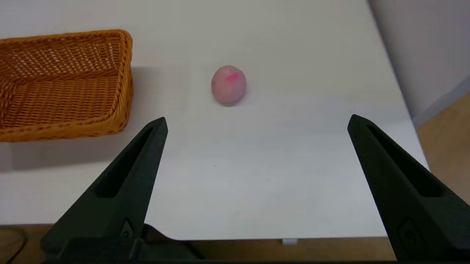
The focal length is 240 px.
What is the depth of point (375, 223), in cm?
36.0
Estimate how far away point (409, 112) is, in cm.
45.1
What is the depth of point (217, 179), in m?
0.395
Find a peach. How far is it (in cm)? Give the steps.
Pixel: (228, 85)
Opposite edges: (215, 99), (242, 71)
Size in pixels = sqrt((242 - 215)^2 + (99 - 71)^2) = 39 px
Real size: about 7.4 cm
Distance = focal length * real size / size in pixels = 240 * 7.4 / 39 = 45.5 cm
